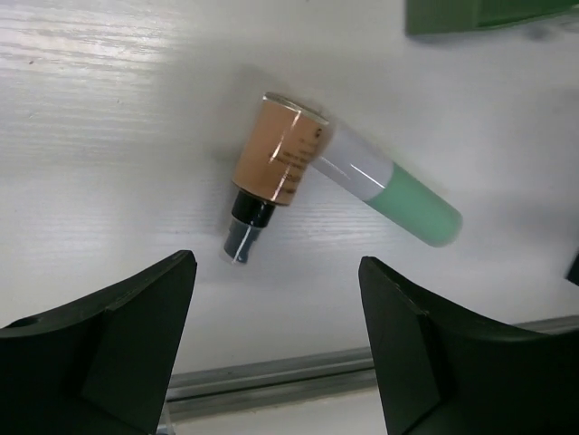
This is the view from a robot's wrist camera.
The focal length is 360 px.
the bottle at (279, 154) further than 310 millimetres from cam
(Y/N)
N
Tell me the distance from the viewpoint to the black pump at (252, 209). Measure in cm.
It's roughly 19.4 centimetres from the lens.
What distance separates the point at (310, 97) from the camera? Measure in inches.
Depth: 8.1 inches.
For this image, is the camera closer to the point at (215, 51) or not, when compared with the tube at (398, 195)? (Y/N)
Y
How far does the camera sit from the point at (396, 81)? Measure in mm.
Approximately 216 millimetres.
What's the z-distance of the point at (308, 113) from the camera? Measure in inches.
Its depth is about 7.0 inches.
